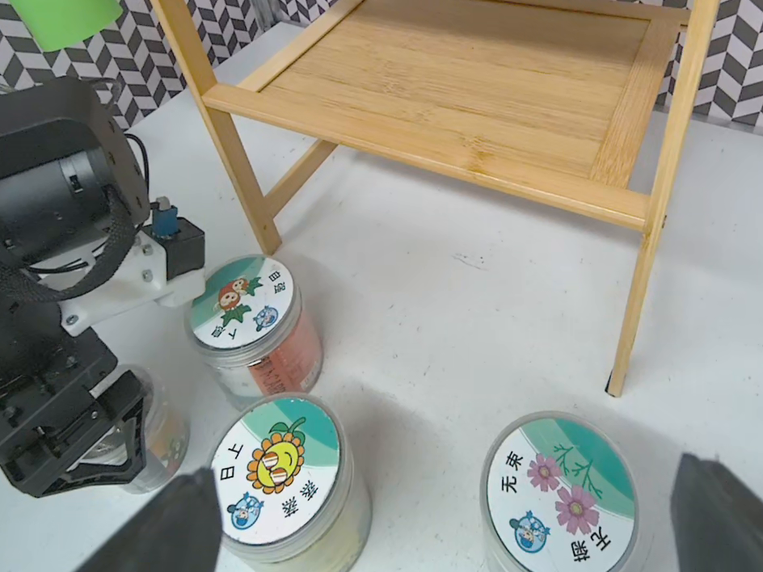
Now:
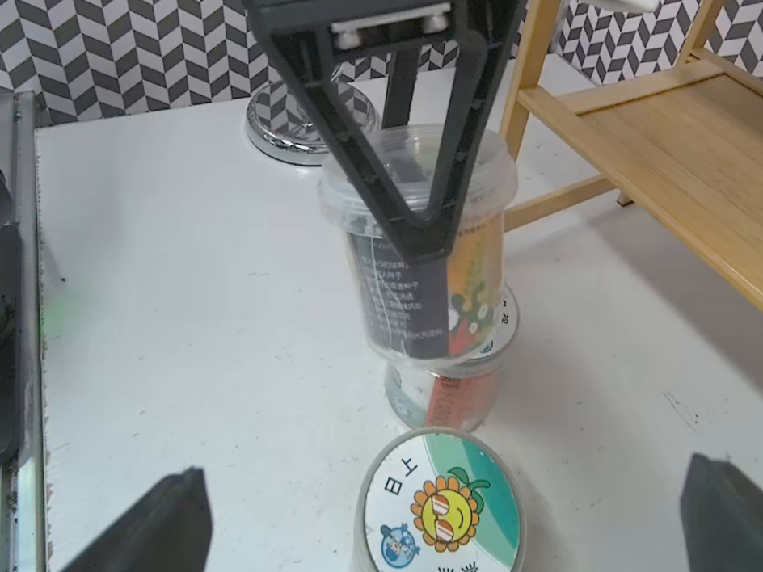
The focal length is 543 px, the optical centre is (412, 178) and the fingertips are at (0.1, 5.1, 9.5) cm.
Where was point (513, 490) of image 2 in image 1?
[326, 410]
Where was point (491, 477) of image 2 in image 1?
[306, 412]
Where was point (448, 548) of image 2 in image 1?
[285, 485]
